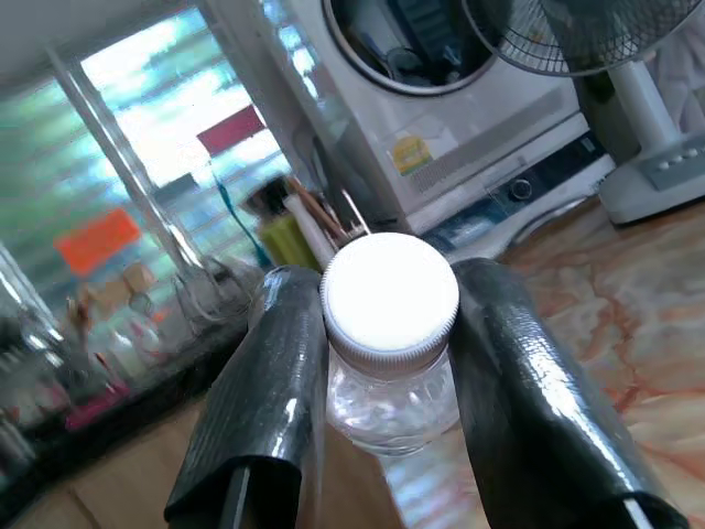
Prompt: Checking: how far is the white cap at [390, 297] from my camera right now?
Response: 8.7 cm

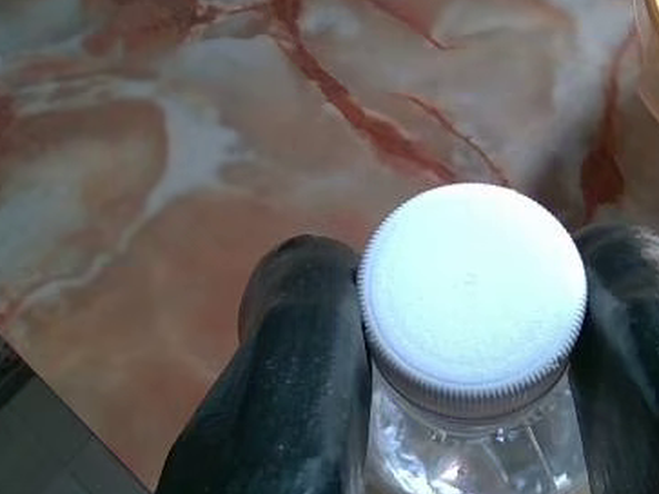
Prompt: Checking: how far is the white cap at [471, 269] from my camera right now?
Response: 8.8 cm

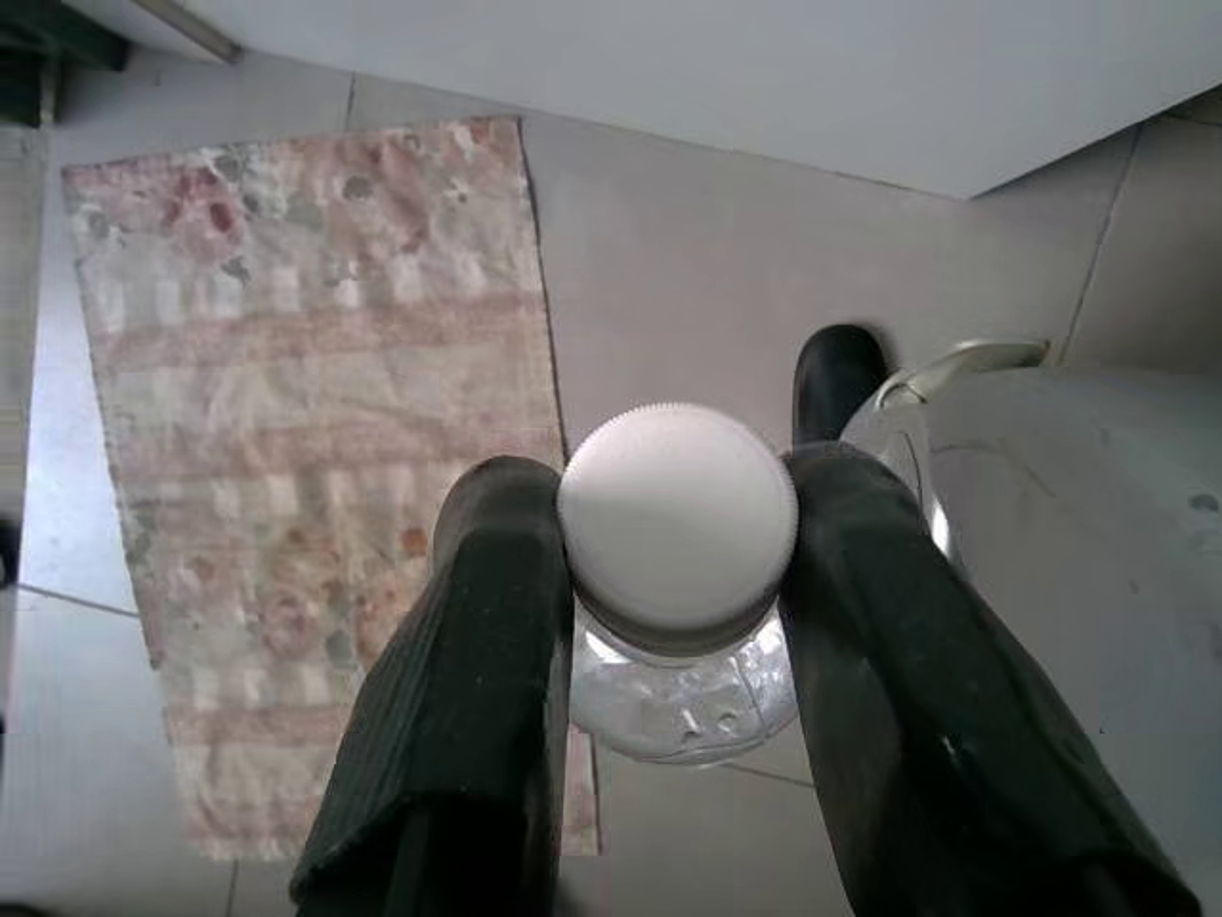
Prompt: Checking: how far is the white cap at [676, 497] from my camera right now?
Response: 8.4 cm

